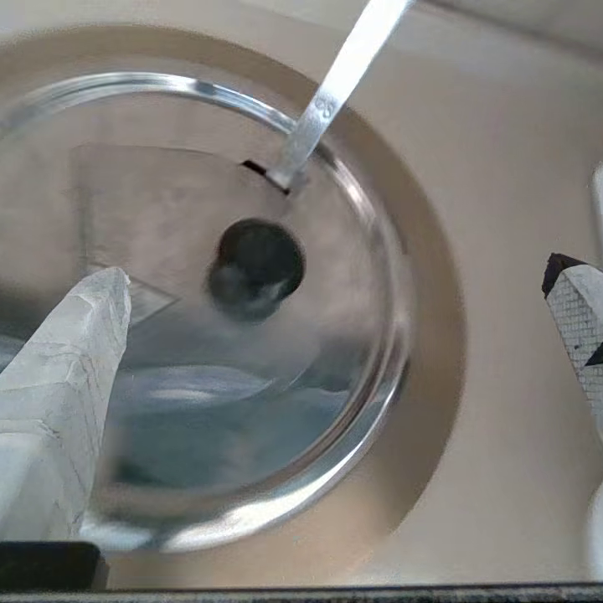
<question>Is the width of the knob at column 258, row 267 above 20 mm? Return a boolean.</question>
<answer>True</answer>
